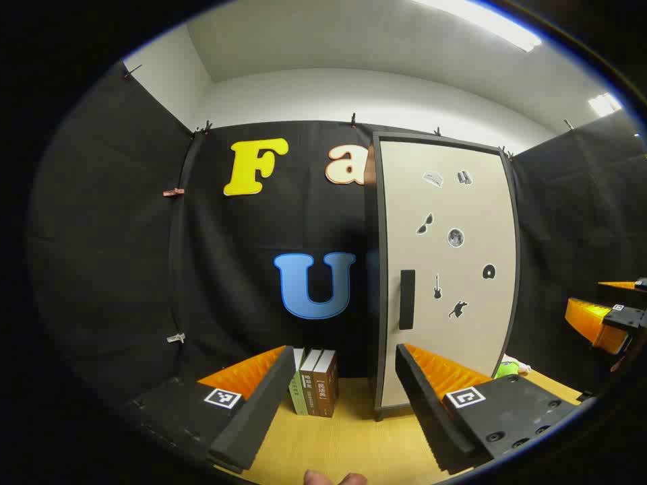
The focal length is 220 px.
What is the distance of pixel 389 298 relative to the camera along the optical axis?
434mm

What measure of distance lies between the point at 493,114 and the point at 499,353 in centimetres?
162.3

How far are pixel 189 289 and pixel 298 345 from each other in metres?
0.55

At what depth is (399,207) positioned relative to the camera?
442 mm

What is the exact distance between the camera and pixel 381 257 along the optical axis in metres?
0.45

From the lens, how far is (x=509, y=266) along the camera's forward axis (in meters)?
0.39

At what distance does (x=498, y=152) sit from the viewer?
1.374 feet

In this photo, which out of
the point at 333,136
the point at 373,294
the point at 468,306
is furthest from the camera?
the point at 333,136

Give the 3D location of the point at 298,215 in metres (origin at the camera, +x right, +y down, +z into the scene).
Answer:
(-0.104, -0.126, 0.893)

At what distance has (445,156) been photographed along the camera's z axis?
1.425 ft

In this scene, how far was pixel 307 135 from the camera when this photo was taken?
92.6 cm

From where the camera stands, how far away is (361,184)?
914 millimetres

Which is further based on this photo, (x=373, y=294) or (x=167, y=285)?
(x=167, y=285)

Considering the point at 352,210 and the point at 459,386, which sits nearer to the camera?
the point at 459,386

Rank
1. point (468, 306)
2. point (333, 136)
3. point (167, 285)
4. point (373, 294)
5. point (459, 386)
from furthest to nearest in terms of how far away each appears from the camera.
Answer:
point (333, 136)
point (167, 285)
point (373, 294)
point (468, 306)
point (459, 386)

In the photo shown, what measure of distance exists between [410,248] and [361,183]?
576 millimetres

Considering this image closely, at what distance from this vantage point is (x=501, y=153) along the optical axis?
416mm

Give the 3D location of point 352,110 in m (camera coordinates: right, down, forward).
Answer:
(0.135, -0.803, 0.939)

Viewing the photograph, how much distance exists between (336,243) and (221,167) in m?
0.66

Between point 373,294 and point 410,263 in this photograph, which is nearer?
point 410,263

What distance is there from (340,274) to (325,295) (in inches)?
4.63

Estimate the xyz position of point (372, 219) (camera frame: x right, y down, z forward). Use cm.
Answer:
(12.9, -7.0, 55.7)

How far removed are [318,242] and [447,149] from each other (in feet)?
2.05
